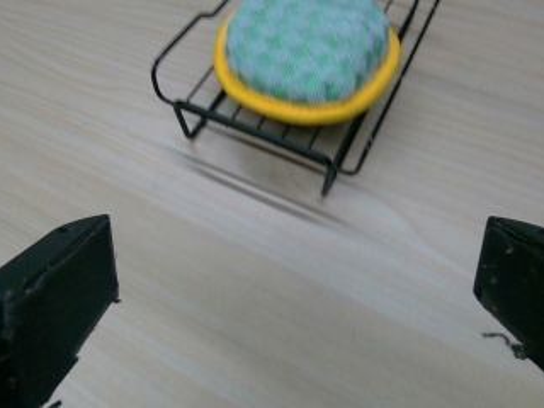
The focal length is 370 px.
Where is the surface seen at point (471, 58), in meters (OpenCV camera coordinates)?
(0.162, -0.118, 0.303)

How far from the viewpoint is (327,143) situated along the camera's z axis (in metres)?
0.268

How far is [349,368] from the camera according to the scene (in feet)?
0.665

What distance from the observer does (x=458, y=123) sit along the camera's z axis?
0.275 meters

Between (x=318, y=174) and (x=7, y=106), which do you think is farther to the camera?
(x=7, y=106)

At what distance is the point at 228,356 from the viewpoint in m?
0.206

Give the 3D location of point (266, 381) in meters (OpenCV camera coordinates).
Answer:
(-0.003, 0.097, 0.200)

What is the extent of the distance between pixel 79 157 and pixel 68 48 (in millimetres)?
121

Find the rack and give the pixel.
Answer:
(259,128)

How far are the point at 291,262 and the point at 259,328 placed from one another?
0.044m

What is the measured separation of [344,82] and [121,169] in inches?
6.45

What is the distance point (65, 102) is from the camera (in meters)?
0.292

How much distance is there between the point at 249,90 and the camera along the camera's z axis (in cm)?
22.3

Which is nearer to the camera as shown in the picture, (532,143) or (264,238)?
(264,238)

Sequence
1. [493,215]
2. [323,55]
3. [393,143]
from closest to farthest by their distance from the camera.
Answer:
1. [323,55]
2. [493,215]
3. [393,143]

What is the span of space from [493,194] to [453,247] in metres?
0.050

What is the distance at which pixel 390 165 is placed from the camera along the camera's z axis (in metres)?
0.259

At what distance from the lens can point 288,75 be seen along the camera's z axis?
8.43 inches
